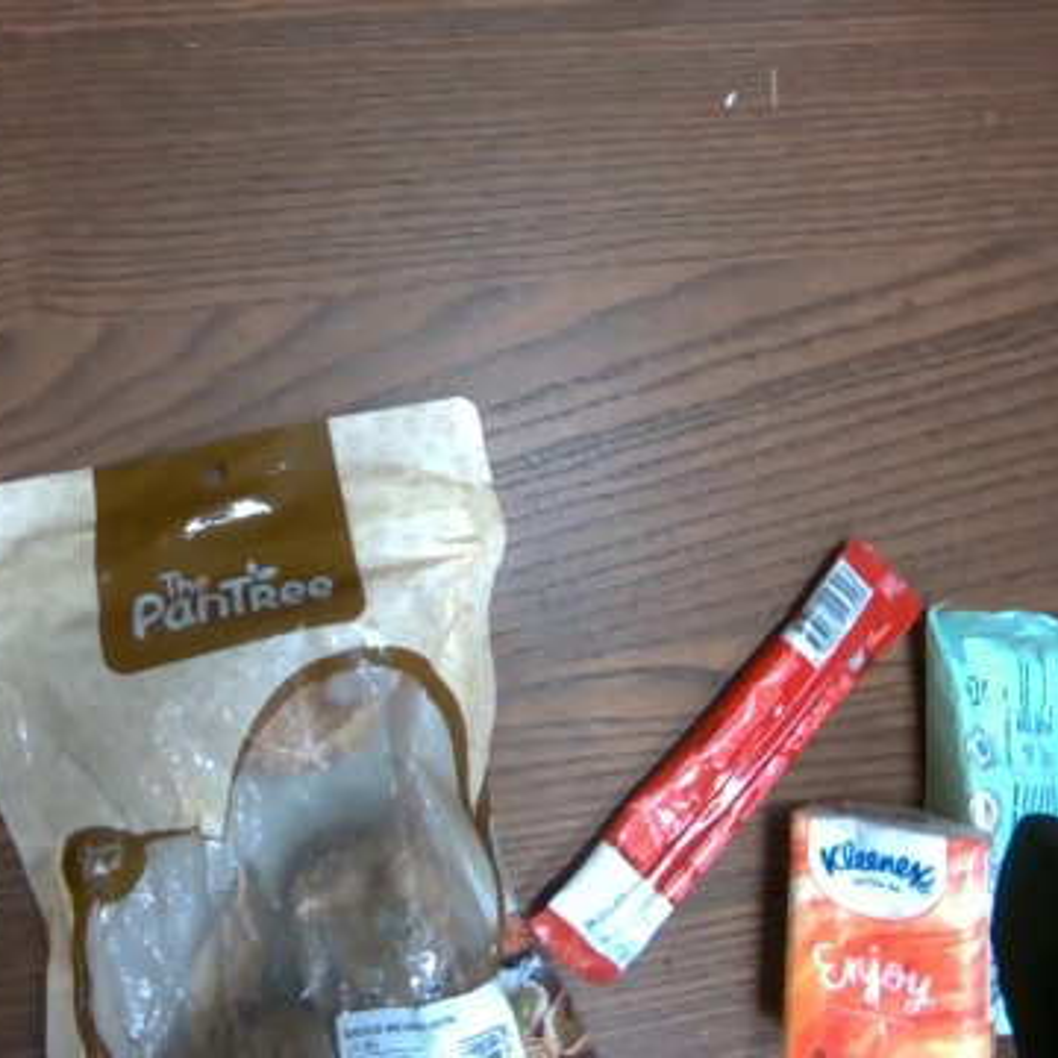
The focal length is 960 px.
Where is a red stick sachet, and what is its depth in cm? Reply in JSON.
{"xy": [671, 827], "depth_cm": 28.6}
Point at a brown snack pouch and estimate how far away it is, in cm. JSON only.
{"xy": [216, 627], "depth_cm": 25.3}
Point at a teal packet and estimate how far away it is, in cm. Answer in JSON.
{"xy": [1038, 700], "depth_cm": 29.6}
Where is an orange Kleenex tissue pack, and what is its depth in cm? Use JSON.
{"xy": [889, 891], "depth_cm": 26.8}
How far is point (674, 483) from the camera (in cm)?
30.4
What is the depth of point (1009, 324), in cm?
32.7
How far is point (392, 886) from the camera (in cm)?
25.9
